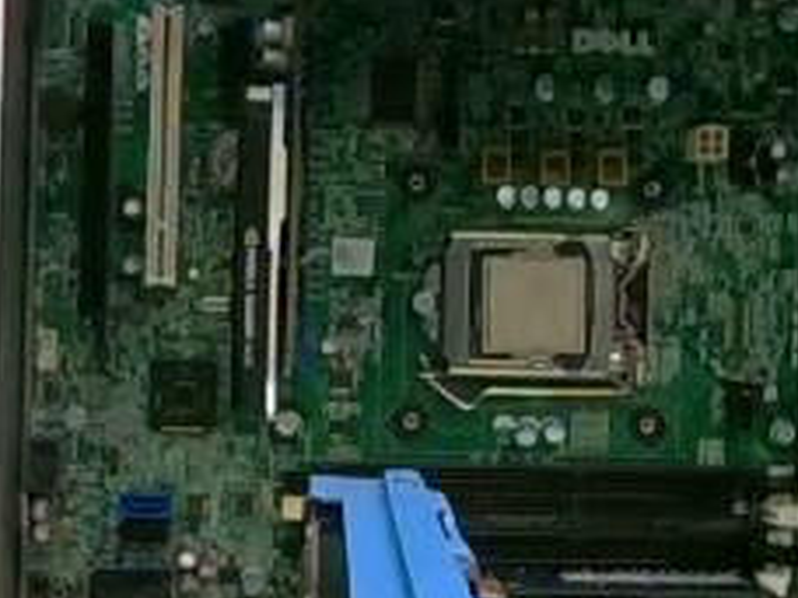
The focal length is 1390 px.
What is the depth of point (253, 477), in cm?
43.5
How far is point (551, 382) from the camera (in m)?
0.43
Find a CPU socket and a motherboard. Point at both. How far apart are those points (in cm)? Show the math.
CPU socket: at (544, 312), depth: about 43.1 cm
Motherboard: at (393, 204), depth: about 43.6 cm
Offset across the image: about 5.7 cm
Depth offset = 43.6 - 43.1 = 0.5 cm
Straight-line distance = sqrt(offset across the image^2 + depth offset^2) = sqrt(5.7^2 + 0.5^2) = 5.7 cm
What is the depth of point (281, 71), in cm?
37.8
